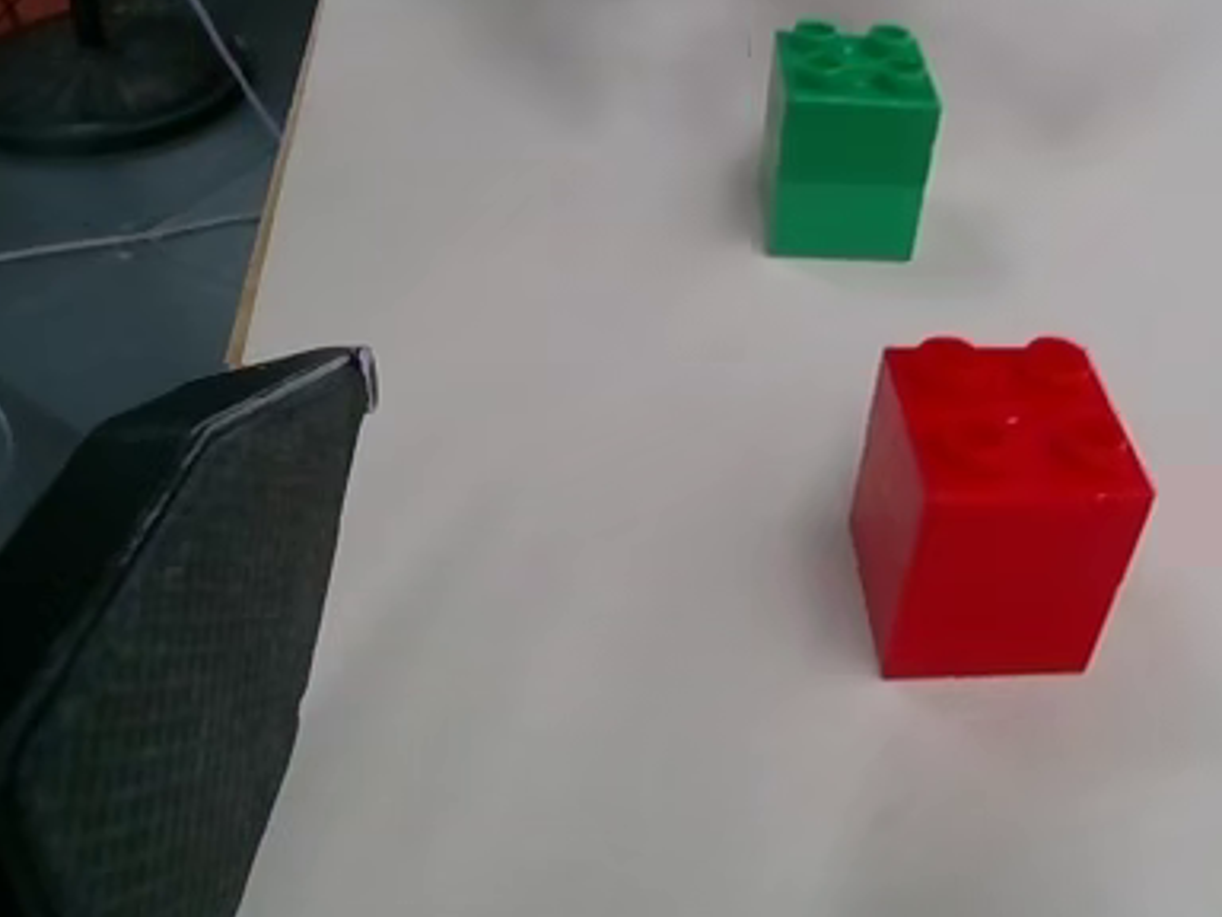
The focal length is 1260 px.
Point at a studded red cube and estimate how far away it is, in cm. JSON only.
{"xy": [1000, 504], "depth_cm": 16.0}
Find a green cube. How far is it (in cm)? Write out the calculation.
Position in the image: (854, 113)
Edges: (847, 255), (856, 36)
Apparent span = √((856 − 847)² + (255 − 36)²) = 219 px
True span ≈ 4.5 cm
Depth = focal length × true span ÷ apparent span = 1260 × 4.5 ÷ 219 = 25.9 cm
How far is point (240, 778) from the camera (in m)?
0.074
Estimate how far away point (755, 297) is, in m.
0.256
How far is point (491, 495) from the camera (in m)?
0.208
